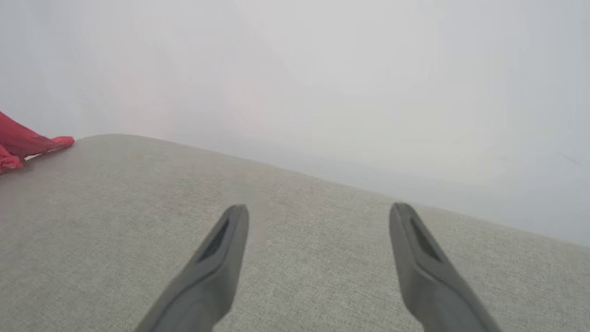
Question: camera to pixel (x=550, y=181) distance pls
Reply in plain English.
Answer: Somewhere near 0.429 m.

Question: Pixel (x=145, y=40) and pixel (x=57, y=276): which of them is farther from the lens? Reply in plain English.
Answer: Probably pixel (x=145, y=40).

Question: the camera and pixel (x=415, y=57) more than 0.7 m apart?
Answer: no

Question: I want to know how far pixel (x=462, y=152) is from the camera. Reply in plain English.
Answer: 0.466 m from the camera.

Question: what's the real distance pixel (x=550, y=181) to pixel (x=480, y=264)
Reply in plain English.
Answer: That's roughly 0.211 m.

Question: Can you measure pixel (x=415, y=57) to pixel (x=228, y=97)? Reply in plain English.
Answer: 0.323 m

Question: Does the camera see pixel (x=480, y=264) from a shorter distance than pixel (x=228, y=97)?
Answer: yes

